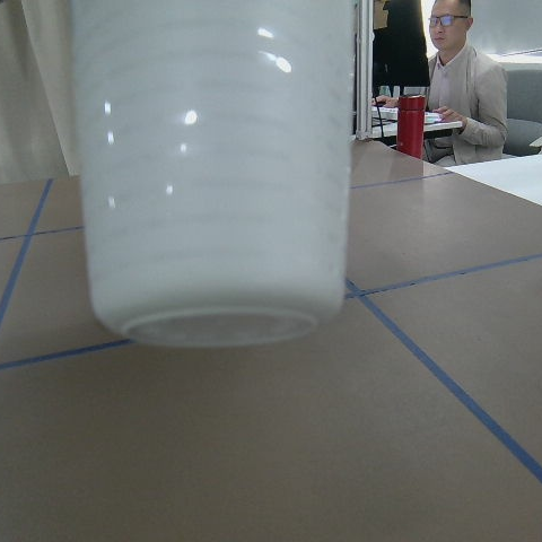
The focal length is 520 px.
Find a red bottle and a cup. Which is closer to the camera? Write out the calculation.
Red bottle: pixel (411, 106), depth ≈ 123.4 cm
Cup: pixel (243, 200), depth ≈ 15.9 cm
Comparison: 15.9 < 123.4
Answer: cup
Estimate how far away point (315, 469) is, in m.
0.37
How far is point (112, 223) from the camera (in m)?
0.17
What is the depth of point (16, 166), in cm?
169.6
